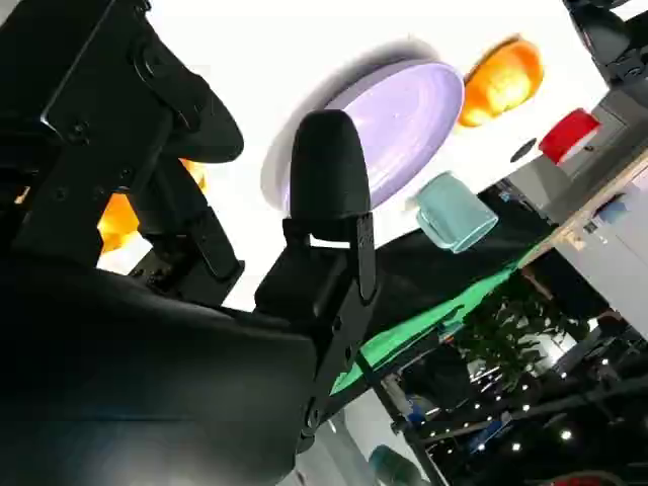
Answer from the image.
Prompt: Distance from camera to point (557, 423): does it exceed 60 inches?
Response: yes

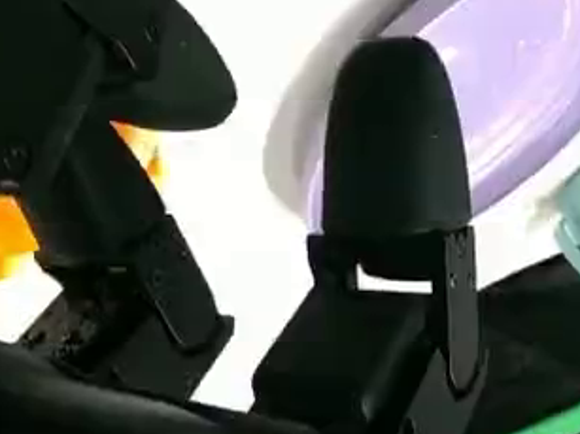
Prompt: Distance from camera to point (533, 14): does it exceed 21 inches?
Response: no

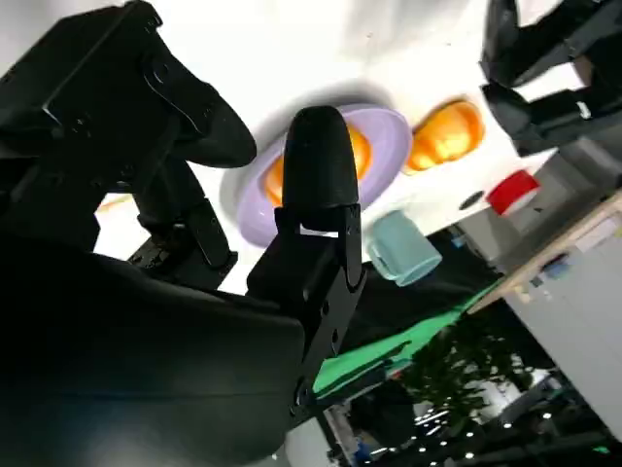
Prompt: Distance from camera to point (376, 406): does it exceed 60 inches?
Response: yes

